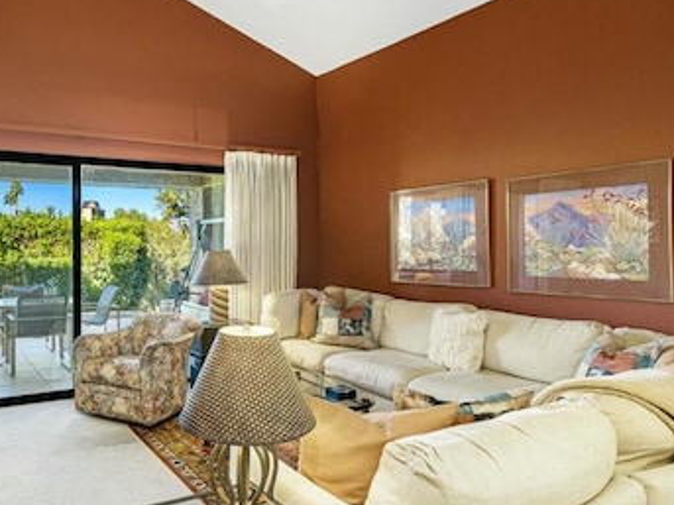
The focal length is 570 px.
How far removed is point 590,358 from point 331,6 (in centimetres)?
342

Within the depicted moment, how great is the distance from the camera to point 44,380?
15.6 ft

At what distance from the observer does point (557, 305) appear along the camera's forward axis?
434 centimetres

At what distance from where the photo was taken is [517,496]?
1.48 metres

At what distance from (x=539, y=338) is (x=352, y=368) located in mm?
1280

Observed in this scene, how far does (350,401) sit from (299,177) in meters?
3.13

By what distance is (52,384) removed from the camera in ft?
15.7

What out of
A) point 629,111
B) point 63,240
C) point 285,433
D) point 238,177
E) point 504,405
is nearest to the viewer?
point 285,433

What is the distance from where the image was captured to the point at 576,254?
4182 mm

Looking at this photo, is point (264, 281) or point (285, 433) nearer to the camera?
point (285, 433)

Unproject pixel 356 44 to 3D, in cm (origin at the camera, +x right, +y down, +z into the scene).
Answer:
(15, -199, 550)

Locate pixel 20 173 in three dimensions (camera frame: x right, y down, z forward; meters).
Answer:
(-2.76, -0.69, 4.52)

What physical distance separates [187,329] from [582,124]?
324cm

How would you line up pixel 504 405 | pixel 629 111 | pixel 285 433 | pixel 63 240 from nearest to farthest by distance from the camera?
pixel 285 433, pixel 504 405, pixel 629 111, pixel 63 240

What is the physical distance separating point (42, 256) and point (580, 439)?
441 cm

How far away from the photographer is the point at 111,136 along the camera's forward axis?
482 centimetres

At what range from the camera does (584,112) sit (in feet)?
13.6

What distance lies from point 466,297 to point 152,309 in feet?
9.32

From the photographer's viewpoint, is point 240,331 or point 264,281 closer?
point 240,331

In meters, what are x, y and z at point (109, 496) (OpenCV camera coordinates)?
(-1.27, 1.36, 3.02)

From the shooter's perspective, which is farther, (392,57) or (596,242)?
(392,57)

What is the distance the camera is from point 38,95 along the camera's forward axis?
4.42 m

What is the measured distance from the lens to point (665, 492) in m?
1.87
